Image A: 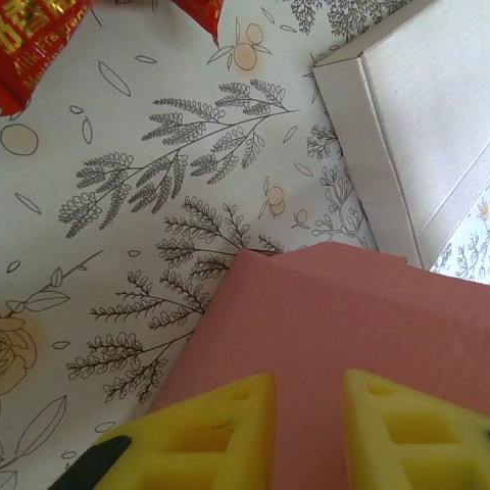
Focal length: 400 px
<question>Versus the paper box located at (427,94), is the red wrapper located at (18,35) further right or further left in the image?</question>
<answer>Left</answer>
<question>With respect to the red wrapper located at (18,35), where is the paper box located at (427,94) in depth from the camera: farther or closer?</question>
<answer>Farther</answer>
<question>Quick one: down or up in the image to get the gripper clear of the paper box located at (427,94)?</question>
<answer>Down</answer>
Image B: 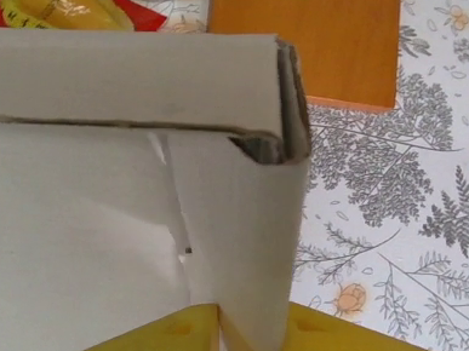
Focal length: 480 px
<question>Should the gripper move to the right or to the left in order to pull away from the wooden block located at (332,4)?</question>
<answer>Left</answer>
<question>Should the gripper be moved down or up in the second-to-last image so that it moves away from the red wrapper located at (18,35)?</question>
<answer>Down</answer>
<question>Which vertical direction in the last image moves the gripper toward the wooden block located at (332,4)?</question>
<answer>Up</answer>
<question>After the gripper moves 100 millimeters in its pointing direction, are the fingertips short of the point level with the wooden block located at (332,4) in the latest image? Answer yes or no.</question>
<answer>Yes</answer>
